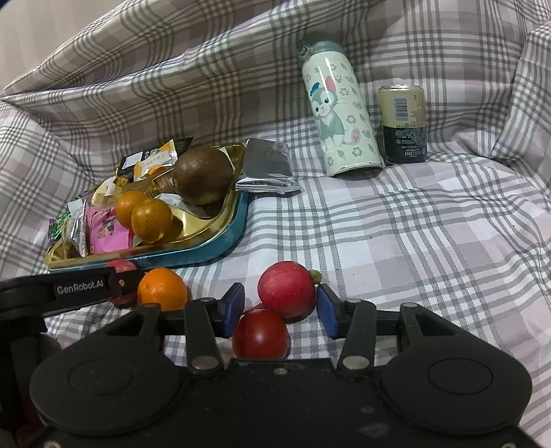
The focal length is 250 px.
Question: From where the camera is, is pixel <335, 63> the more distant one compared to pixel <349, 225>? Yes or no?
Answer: yes

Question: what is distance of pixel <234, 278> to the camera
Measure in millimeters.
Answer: 197

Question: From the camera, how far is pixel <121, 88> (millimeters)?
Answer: 265

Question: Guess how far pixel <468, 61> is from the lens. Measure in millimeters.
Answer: 200

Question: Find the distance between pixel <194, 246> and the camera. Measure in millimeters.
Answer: 203

